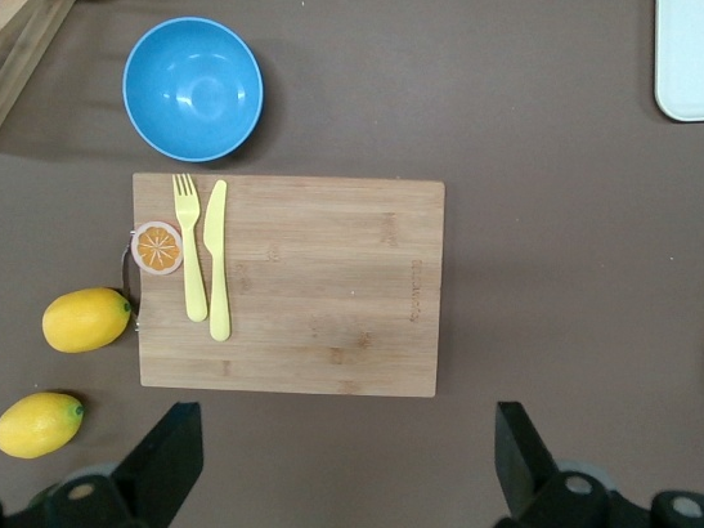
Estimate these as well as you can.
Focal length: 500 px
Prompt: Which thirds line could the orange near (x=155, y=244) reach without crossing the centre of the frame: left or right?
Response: Left

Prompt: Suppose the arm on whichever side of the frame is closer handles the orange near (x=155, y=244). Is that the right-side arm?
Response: No

